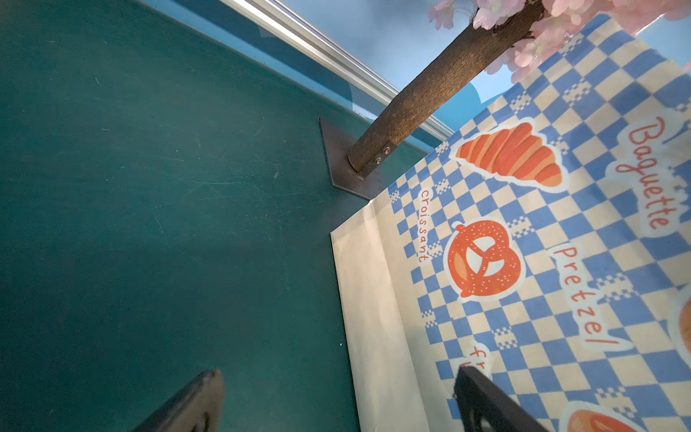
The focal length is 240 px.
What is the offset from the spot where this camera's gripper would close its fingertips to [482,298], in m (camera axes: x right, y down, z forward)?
(0.094, -0.008, 0.063)

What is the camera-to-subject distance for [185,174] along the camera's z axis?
0.734ft

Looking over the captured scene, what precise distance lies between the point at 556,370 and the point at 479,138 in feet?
0.46

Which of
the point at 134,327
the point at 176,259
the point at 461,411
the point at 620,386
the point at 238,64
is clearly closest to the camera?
the point at 461,411

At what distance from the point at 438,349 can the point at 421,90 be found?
0.30 metres

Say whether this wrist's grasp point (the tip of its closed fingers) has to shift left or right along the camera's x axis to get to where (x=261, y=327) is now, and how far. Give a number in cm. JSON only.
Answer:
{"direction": "left", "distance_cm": 6.7}

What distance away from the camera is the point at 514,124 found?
161mm

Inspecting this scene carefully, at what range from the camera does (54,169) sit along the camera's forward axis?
16.7cm

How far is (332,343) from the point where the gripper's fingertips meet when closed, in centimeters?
15.9

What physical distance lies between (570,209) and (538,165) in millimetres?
30

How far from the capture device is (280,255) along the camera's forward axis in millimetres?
250

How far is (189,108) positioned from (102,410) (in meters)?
0.25

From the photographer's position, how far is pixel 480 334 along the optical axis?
0.511 feet

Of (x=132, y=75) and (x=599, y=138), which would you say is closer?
(x=599, y=138)

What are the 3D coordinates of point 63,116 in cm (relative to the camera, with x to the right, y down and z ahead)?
(-21.2, -8.2, 18.5)

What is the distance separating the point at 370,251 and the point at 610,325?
6.41 inches

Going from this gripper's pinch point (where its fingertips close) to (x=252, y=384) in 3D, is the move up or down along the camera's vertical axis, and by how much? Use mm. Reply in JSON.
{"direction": "down", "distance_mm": 60}

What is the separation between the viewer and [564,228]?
134 mm

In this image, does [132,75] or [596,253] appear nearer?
[596,253]

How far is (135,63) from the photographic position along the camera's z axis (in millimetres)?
243

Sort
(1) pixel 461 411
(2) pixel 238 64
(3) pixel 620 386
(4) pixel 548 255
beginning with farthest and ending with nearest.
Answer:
(2) pixel 238 64, (4) pixel 548 255, (3) pixel 620 386, (1) pixel 461 411

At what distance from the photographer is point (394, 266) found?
216mm

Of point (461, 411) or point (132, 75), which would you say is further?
point (132, 75)

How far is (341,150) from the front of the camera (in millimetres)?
408

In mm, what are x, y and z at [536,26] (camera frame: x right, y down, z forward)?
(195, -189, 239)

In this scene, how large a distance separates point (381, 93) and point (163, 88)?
1.210 feet

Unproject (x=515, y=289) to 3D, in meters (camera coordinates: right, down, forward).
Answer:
(0.106, 0.034, 0.146)
